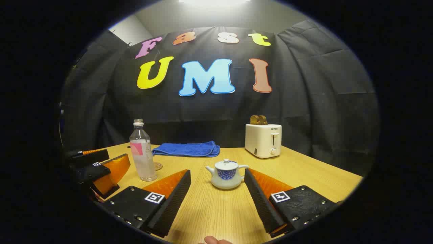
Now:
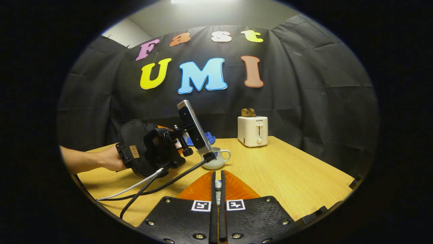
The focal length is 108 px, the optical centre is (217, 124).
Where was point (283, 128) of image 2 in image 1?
[291, 136]
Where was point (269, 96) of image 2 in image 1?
[277, 102]
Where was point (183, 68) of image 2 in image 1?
[186, 67]
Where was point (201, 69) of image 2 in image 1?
[206, 69]
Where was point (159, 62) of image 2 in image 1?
[160, 60]
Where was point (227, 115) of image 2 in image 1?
[233, 121]
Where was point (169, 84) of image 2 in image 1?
[169, 84]
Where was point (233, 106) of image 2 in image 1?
[239, 112]
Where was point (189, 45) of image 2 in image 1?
[193, 44]
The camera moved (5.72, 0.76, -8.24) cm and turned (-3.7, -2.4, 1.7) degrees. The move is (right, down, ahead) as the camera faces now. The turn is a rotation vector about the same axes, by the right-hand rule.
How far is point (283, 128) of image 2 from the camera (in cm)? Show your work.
In image 1: (291, 136)
Lens distortion: too large to triangulate
Depth by eye ≈ 68.4 cm
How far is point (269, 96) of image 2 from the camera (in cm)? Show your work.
In image 1: (277, 102)
Lens distortion: too large to triangulate
Depth by eye ≈ 70.7 cm
